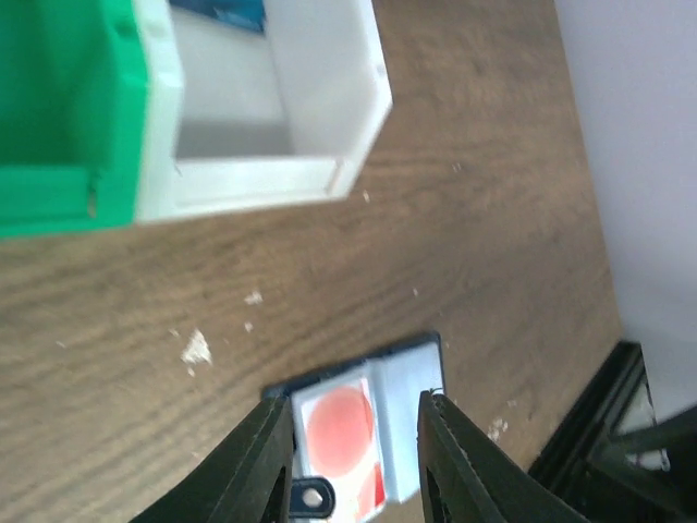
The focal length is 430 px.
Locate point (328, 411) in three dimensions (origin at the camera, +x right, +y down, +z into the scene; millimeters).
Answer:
(-15, 88, 256)

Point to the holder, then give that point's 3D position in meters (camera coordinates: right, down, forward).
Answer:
(376, 418), at (0.015, 0.102, 0.284)

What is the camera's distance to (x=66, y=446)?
180 mm

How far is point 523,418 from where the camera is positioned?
431mm

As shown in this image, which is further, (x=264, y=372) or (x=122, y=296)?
(x=264, y=372)

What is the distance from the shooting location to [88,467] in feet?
0.605

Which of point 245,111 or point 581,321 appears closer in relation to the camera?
point 245,111

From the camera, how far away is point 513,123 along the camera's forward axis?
0.472m

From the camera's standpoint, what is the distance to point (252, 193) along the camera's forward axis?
0.209 metres

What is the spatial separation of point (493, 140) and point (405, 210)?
169 millimetres

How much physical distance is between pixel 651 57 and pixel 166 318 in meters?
0.684

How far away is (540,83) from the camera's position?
0.530m

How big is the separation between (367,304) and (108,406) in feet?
0.553

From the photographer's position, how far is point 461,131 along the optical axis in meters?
0.402

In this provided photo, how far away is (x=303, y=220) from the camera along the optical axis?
27.2cm

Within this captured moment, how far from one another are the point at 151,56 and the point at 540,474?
1.607 feet

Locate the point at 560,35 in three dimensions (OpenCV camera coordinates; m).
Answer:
(0.289, -0.321, 0.589)

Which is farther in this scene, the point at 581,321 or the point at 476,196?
the point at 581,321
